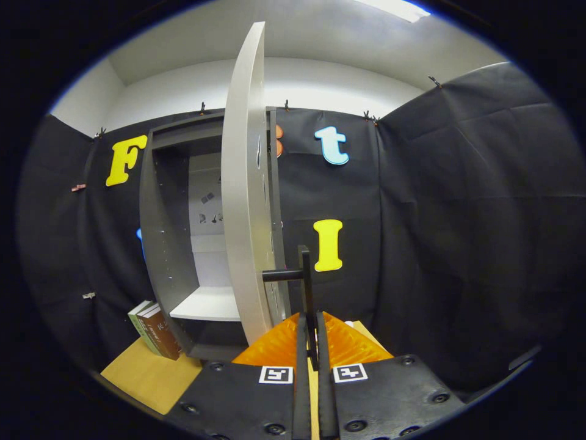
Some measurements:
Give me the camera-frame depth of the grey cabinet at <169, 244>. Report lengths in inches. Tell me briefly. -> Maybe 21.0 in.
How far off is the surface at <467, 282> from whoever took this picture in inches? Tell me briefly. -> It's 22.9 in away.
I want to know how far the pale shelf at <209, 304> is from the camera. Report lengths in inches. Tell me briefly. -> Maybe 20.7 in.
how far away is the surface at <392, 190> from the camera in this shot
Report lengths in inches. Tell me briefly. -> Around 41.2 in.
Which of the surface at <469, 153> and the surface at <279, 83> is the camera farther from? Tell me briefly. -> The surface at <279, 83> sits farther back.
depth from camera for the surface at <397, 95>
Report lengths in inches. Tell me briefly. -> I'd estimate 48.1 in.
